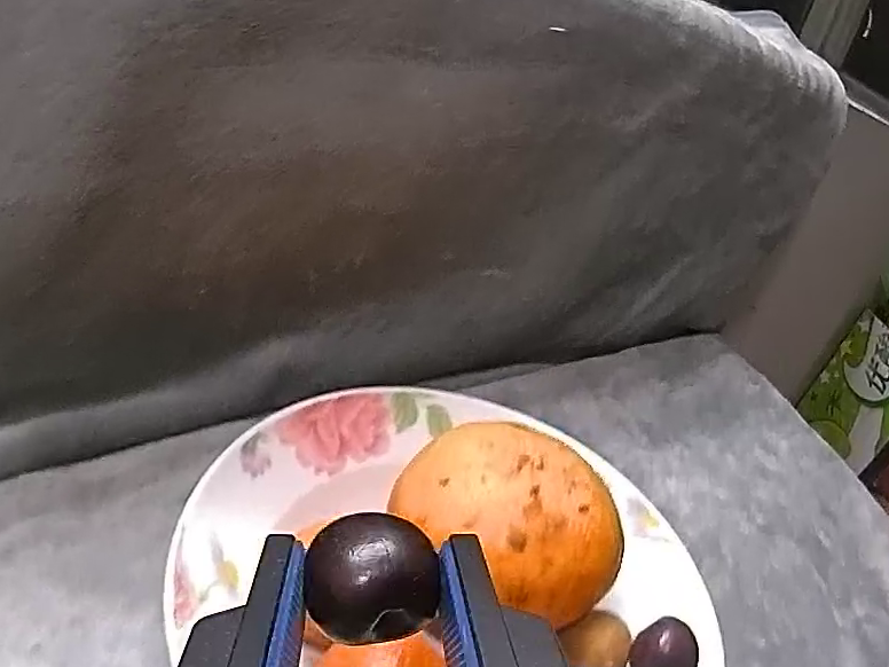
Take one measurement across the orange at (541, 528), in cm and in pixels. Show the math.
Physical span ≈ 6.9 cm
Edges: (434, 439), (610, 586)
Span in pixels = √((610 - 434)² + (586 - 439)²) = 229 px
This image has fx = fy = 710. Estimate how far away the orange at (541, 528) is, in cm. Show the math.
Distance = focal length × physical span / span in pixels = 710 × 6.9 / 229 = 21.4 cm
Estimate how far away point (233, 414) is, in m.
0.270
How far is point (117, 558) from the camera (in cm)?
20.8
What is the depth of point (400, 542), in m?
0.115
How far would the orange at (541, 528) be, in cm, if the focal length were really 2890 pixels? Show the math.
Distance = focal length × physical span / span in pixels = 2890 × 6.9 / 229 = 87.1 cm
